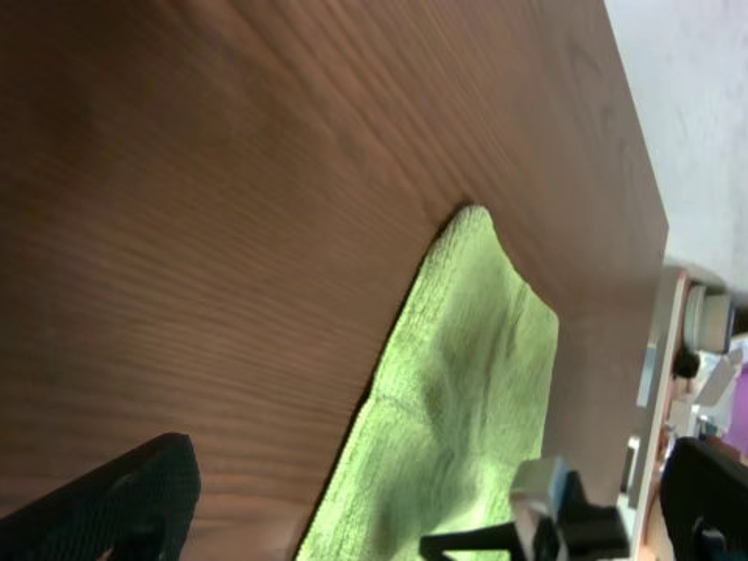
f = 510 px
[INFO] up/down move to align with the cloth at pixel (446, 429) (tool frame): down 18.7 cm
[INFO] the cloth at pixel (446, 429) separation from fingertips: 28.5 cm
